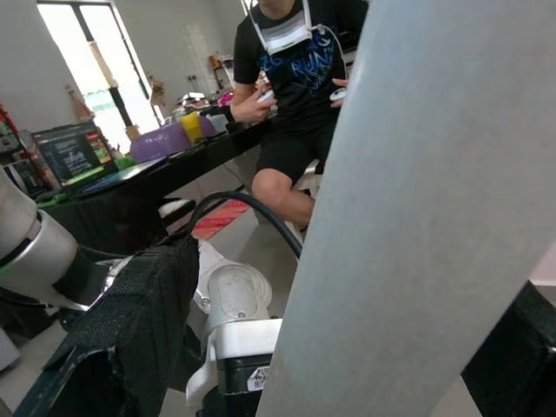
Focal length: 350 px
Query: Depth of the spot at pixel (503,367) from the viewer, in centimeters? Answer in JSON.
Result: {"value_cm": 6.7}
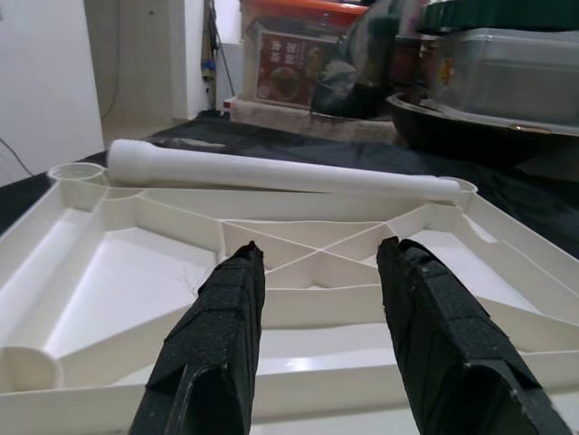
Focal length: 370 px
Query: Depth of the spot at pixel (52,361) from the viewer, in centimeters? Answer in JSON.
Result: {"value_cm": 17.3}
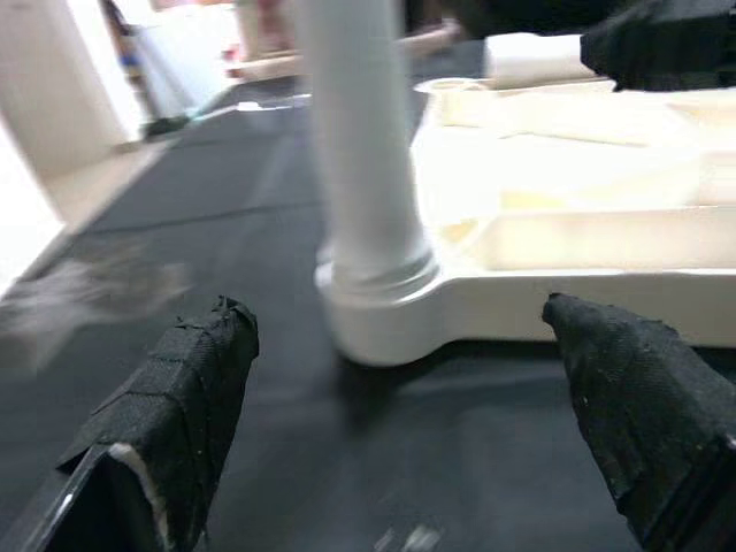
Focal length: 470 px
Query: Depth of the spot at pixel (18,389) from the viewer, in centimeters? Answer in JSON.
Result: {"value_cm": 25.1}
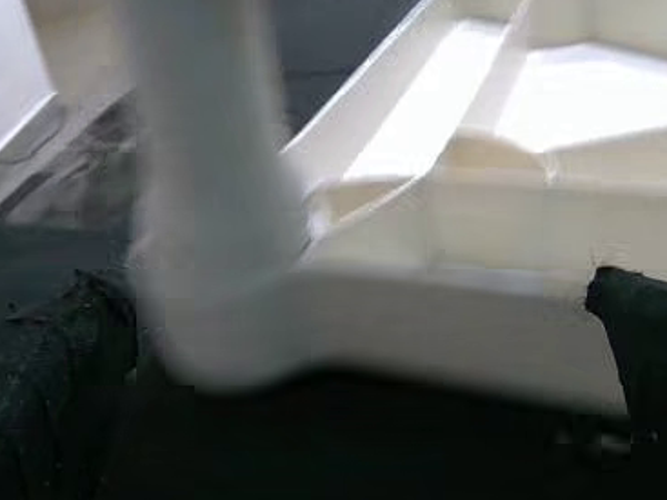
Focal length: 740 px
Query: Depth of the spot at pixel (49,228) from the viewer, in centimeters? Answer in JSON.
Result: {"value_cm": 32.5}
